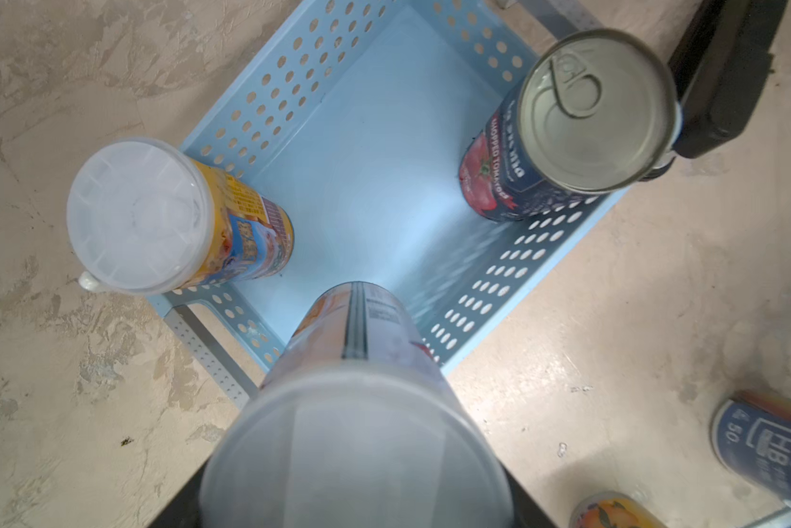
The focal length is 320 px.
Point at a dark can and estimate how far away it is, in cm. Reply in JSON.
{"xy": [581, 129], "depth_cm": 15.3}
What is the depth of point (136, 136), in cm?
29.2
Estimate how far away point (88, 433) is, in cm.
29.9
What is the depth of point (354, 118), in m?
0.27
